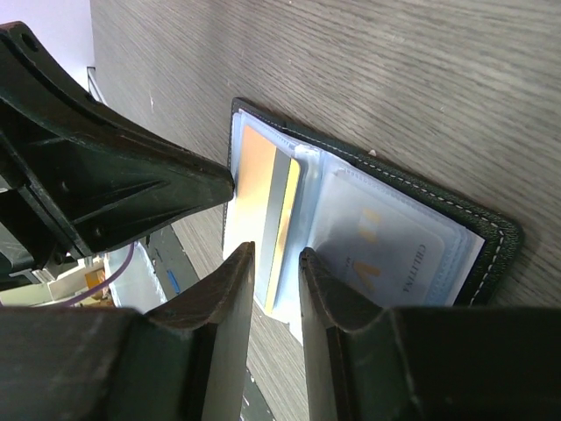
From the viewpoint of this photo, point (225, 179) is 18.4 cm away.
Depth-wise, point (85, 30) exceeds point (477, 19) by 49.4 cm.
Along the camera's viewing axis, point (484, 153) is 9.1 cm out.
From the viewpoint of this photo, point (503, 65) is 8.4 cm away.
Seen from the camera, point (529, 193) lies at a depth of 8.4 cm.
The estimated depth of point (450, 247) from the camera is 9.6 cm.
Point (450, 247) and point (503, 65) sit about 4.8 cm from each other.
